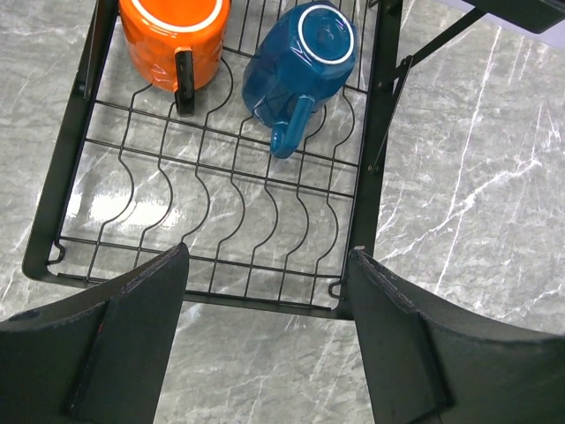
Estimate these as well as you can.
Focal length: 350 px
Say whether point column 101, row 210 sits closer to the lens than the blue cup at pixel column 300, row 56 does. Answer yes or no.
no
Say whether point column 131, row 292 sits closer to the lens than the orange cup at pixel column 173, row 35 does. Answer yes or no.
yes
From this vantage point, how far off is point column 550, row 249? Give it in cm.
50.2 centimetres
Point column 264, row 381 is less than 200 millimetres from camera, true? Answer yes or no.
no
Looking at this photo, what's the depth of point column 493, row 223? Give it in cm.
47.3 centimetres
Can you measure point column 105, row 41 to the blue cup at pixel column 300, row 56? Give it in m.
0.184 metres
